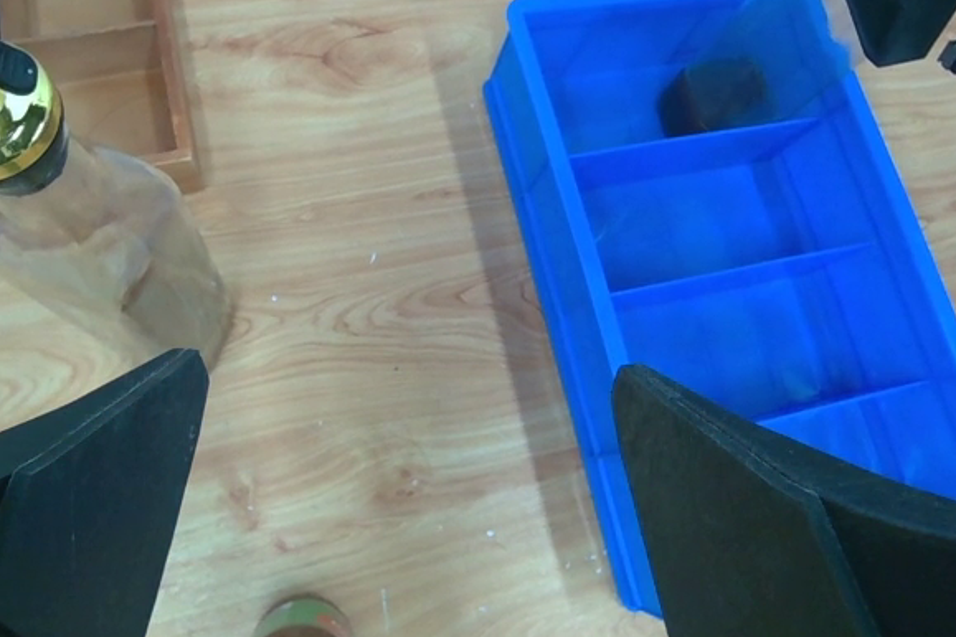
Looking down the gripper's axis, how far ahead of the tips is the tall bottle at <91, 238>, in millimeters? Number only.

69

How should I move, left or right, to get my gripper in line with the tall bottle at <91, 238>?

left

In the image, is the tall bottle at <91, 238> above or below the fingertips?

Above.

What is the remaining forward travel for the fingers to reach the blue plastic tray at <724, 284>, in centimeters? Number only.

19.5

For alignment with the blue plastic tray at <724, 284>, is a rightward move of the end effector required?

Yes.

